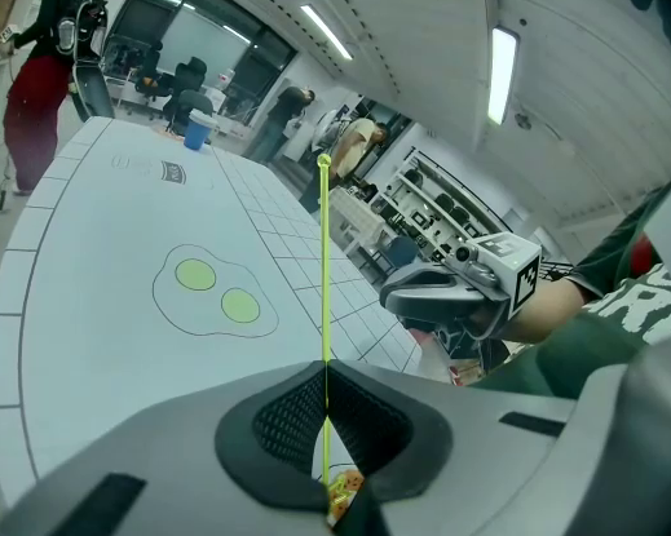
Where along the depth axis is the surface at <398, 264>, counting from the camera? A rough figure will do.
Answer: It's roughly 288 centimetres from the lens.
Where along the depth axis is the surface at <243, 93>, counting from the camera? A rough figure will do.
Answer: It's roughly 320 centimetres from the lens.
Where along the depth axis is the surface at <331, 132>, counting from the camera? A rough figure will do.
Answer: It's roughly 179 centimetres from the lens.
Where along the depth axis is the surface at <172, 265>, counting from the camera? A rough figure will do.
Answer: It's roughly 18 centimetres from the lens.
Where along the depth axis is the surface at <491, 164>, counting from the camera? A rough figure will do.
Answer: It's roughly 274 centimetres from the lens.
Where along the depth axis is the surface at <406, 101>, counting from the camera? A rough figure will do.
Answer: It's roughly 311 centimetres from the lens.
